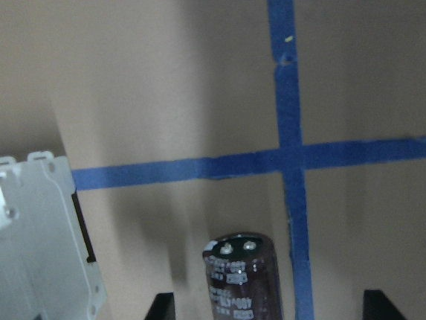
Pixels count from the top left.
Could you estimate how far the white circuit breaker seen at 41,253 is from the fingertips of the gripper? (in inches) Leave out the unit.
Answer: 3.8
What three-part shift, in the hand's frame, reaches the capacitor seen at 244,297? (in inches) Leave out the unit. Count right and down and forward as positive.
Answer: -0.4, -0.5, -0.9
